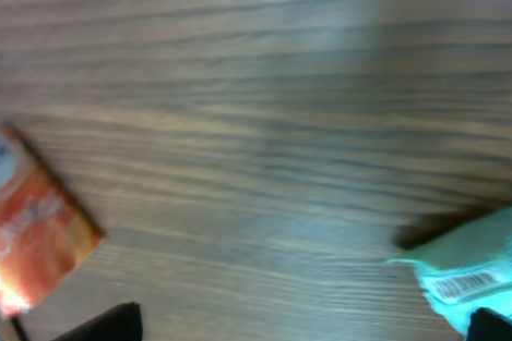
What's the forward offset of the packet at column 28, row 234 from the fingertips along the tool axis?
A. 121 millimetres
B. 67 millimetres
B
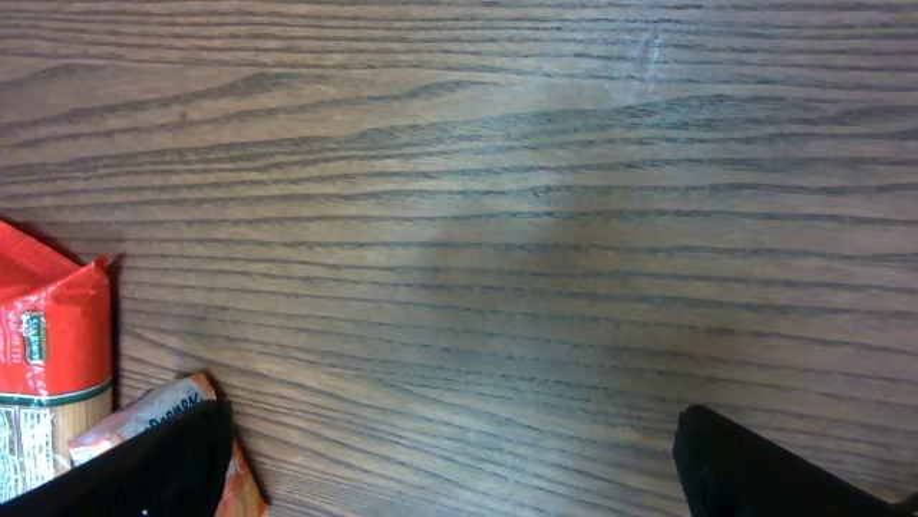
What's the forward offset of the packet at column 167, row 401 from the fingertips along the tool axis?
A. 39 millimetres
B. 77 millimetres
B
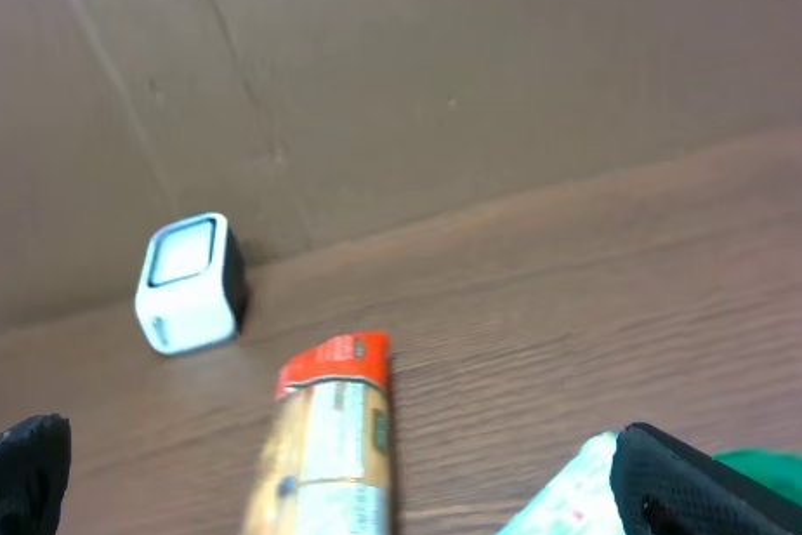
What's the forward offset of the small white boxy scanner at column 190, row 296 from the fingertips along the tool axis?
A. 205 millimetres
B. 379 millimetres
B
